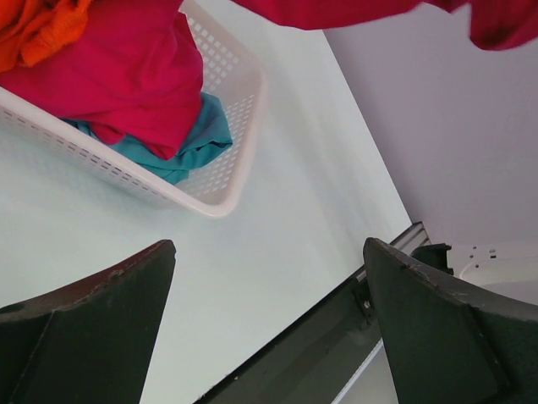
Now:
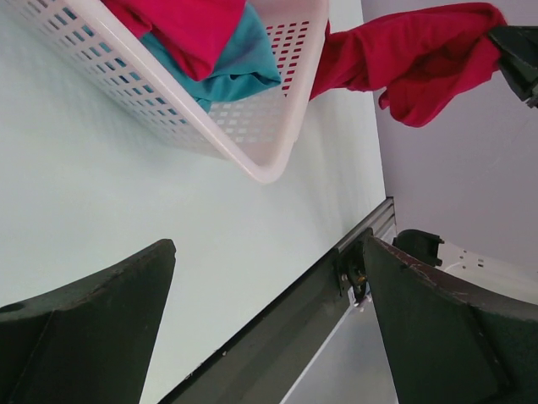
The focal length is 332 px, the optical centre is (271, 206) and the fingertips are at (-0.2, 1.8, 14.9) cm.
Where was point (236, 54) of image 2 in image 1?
[199, 133]
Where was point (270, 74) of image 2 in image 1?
[223, 139]
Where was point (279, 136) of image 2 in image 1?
[232, 181]
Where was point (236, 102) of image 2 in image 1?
[206, 166]
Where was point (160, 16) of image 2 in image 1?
[131, 126]
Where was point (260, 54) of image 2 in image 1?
[215, 128]
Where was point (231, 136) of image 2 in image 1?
[201, 191]
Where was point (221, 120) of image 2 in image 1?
[196, 181]
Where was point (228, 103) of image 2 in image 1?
[201, 168]
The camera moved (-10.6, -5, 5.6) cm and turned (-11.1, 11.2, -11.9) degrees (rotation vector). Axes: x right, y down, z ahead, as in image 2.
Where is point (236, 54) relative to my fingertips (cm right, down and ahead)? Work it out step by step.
Match in image 1: (199, 133)
Lens distortion: small
With the camera's turn undone = (199, 133) rotated by (11.1, -11.2, 11.9) degrees = (146, 32)
Disparity in x = 146 - 236 = -90 px
Pixels from centre = 146 - 271 = -125 px
Depth = (focal length * move right - pixels from centre * move ahead) / disparity = (332 * (-10.6) - (-125) * 5.6) / (-90) = (-3519.2 - (-700)) / (-90) = -2819.2 / (-90) = 31.3 cm
Right of the camera = (x - centre x) * depth / focal length = (236 - 271) * 31.3 / 332 = -3.3 cm
Down from the camera = (y - centre y) * depth / focal length = (54 - 206) * 31.3 / 332 = -14.3 cm
From the fingertips = (right, down, depth) - fingertips = (-3.3, -14.3, 31.3) - (-0.2, 1.8, 14.9) = (-3.1, -16.1, 16.4) cm
Between the fingers? no
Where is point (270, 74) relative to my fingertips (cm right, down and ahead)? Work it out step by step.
Match in image 1: (223, 139)
Lens distortion: small
With the camera's turn undone = (223, 139) rotated by (11.1, -11.2, 11.9) degrees = (173, 47)
Disparity in x = 173 - 270 = -97 px
Pixels from centre = 173 - 271 = -98 px
Depth = (focal length * move right - pixels from centre * move ahead) / disparity = (332 * (-10.6) - (-98) * 5.6) / (-97) = (-3519.2 - (-548.8)) / (-97) = -2970.4 / (-97) = 30.6 cm
Right of the camera = (x - centre x) * depth / focal length = (270 - 271) * 30.6 / 332 = -0.1 cm
Down from the camera = (y - centre y) * depth / focal length = (74 - 206) * 30.6 / 332 = -12.2 cm
From the fingertips = (right, down, depth) - fingertips = (-0.1, -12.2, 30.6) - (-0.2, 1.8, 14.9) = (0.1, -14.0, 15.7) cm
Between the fingers? no
